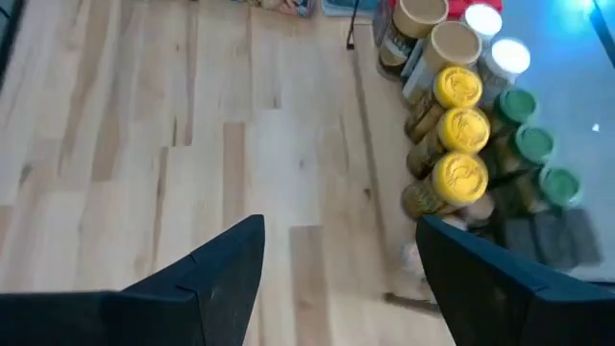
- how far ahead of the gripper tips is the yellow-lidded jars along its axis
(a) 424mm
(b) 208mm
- (b) 208mm
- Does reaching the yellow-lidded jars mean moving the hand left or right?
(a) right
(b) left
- (a) right
